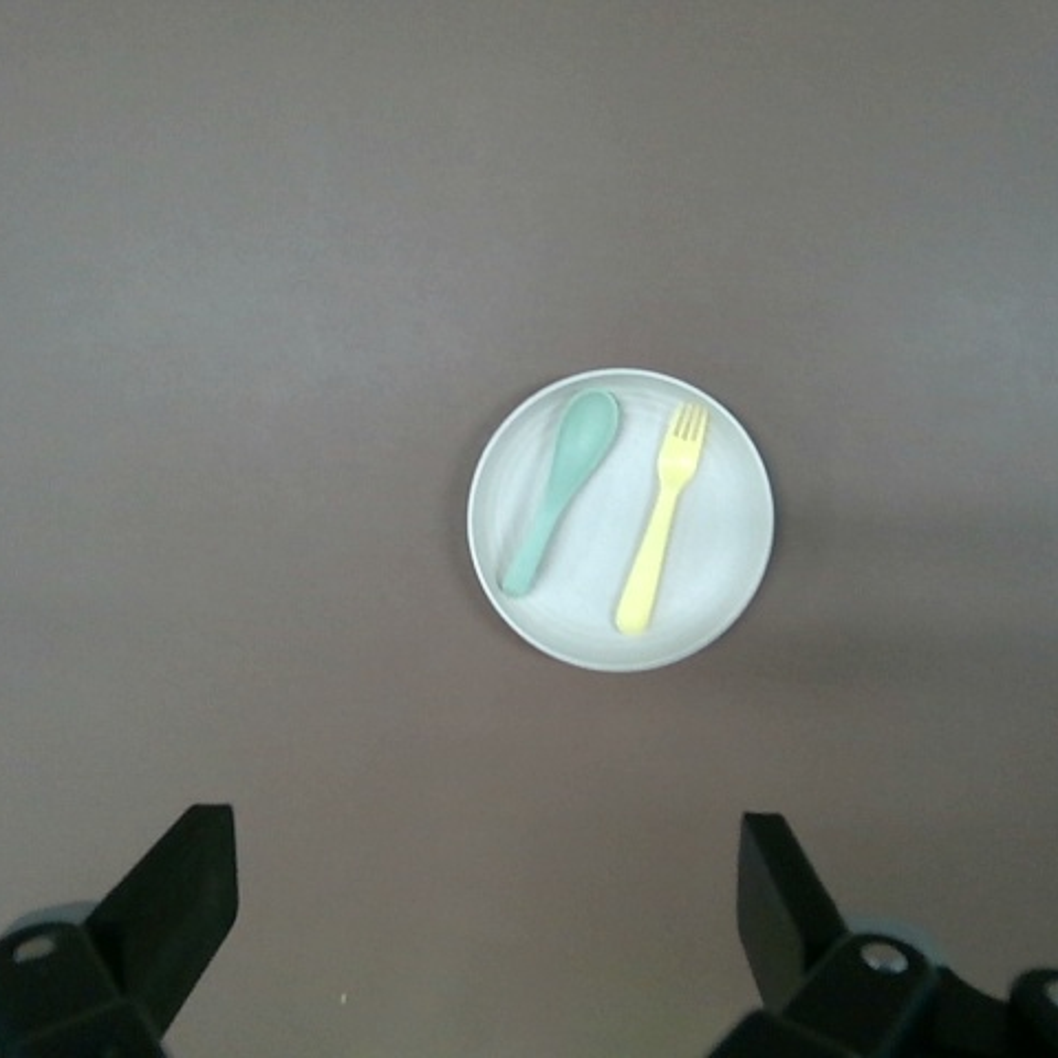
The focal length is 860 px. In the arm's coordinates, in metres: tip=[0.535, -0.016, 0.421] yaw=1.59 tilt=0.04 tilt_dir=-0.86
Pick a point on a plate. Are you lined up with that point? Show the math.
Plate: at (724, 527)
Where the gripper would land: (545, 560)
Gap right in the picture ≈ 0.121 m
Gap up in the picture ≈ 0.021 m
Picture right, in the arm's axes = (cos(yaw), sin(yaw)) = (cos(1.59), sin(1.59)) = (-0.019, 1.000)
Picture up, in the arm's axes = (-sin(yaw), cos(yaw)) = (-1.000, -0.019)
Move = gap right × picture right + gap up × picture up = 0.121 × (-0.019, 1.000) + 0.021 × (-1.000, -0.019) = (-0.023, 0.121) m
New position = tip + move = (0.535, -0.016) + (-0.023, 0.121) = (0.512, 0.105) m
Distance to move = √((-0.023)² + 0.121²) = 0.123 m
Lined up (within 0.02 m)? 0.123 ≥ 0.02, so no
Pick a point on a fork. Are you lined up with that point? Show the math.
Fork: at (679, 450)
Where the gripper would land: (545, 560)
Gap right in the picture ≈ 0.090 m
Gap up in the picture ≈ 0.073 m
Picture right, in the arm's axes = (cos(yaw), sin(yaw)) = (cos(1.59), sin(1.59)) = (-0.019, 1.000)
Picture up, in the arm's axes = (-sin(yaw), cos(yaw)) = (-1.000, -0.019)
Move = gap right × picture right + gap up × picture up = 0.090 × (-0.019, 1.000) + 0.073 × (-1.000, -0.019) = (-0.075, 0.089) m
New position = tip + move = (0.535, -0.016) + (-0.075, 0.089) = (0.460, 0.073) m
Distance to move = √((-0.075)² + 0.089²) = 0.116 m
Lined up (within 0.02 m)? 0.116 ≥ 0.02, so no
